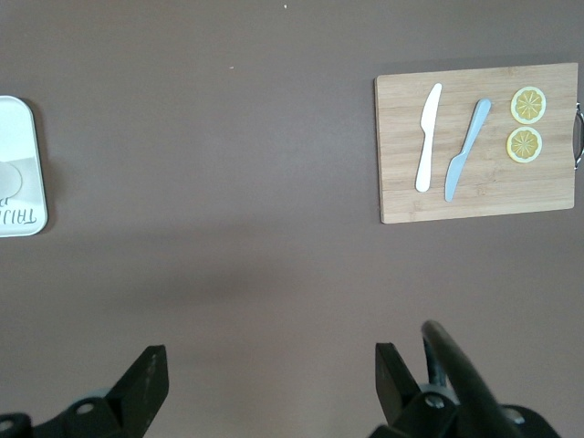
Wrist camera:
Operator: dist the spot at <526, 251> to the spot at <563, 310>, in centimetres? Answer in a sentence.
Robot: It comes to 13.4 centimetres.
Operator: How far from the spot at <93, 374> is the spot at <38, 117>, in centimetres? Tell me briefly.
Robot: Around 44.2 centimetres, point to point.
Operator: Can you estimate how far the spot at <520, 241> is from the spot at <466, 248>, in centimetres? Tell me briefly.
Robot: Roughly 9.6 centimetres.
Operator: What's the distance to the spot at <563, 310> from the camera position, in centimetres? Tell me briefly.
Robot: About 62.7 centimetres from the camera.
Operator: How far away does the spot at <387, 192> sit from the point where this was shot, in centimetres? Tell me briefly.
Robot: 58.1 centimetres.
Operator: How far from the camera would you say the spot at <38, 117> is, in centimetres? Tell me briefly.
Robot: Approximately 55.9 centimetres.
